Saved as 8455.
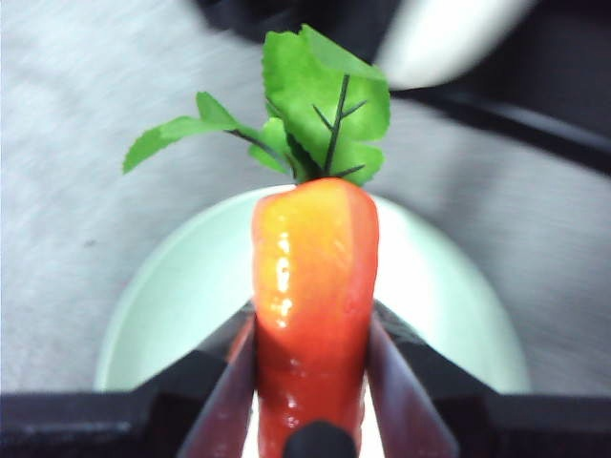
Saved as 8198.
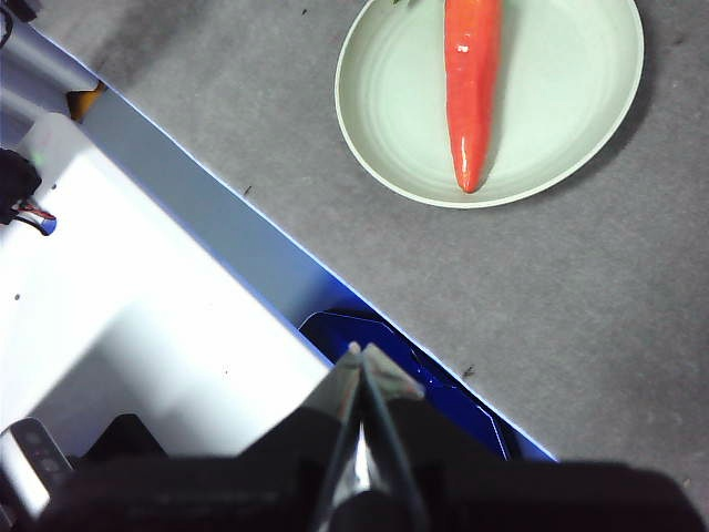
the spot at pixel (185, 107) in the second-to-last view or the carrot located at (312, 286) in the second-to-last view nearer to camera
the carrot located at (312, 286) in the second-to-last view

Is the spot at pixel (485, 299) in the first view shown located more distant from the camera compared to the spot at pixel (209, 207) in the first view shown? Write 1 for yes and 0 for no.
0

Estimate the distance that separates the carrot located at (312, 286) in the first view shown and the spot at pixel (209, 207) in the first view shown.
18.8 cm

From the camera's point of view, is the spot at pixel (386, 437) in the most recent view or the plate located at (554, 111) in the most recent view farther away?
the plate located at (554, 111) in the most recent view

